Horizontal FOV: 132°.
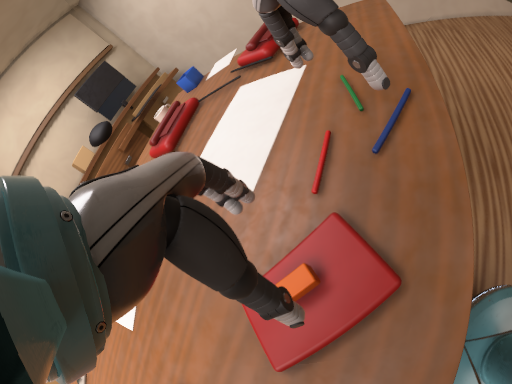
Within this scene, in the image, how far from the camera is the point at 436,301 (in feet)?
0.55

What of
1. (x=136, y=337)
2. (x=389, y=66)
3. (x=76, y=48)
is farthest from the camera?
(x=76, y=48)

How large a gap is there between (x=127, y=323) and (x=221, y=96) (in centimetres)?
86.8

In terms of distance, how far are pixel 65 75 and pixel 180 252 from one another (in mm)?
3237

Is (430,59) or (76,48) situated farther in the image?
(76,48)

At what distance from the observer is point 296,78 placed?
0.55 metres

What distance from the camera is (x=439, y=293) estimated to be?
6.69 inches

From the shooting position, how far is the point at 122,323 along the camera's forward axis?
0.51 meters

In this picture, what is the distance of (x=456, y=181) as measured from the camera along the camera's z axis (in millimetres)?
207

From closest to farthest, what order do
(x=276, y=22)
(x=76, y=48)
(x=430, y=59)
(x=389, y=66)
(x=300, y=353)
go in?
(x=276, y=22) < (x=300, y=353) < (x=389, y=66) < (x=430, y=59) < (x=76, y=48)

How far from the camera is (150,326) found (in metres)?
0.43

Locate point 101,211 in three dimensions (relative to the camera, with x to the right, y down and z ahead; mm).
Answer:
(-45, 6, 54)

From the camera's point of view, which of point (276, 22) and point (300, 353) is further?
point (300, 353)

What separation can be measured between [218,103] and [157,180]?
0.80 m

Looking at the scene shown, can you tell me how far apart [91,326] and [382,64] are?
56.6 centimetres

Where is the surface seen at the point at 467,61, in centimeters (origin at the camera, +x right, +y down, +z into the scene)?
(151.8, -93.6, 86.5)

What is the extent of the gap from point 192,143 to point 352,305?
2.314 feet

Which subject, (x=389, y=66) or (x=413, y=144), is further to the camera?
(x=389, y=66)

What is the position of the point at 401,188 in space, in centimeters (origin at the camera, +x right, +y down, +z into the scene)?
(19.9, -0.5, 25.9)

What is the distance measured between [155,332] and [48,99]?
9.523 ft

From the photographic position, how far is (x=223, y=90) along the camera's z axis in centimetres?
84.7

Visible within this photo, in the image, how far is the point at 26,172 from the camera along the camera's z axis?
1.51m

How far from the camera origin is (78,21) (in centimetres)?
171.3
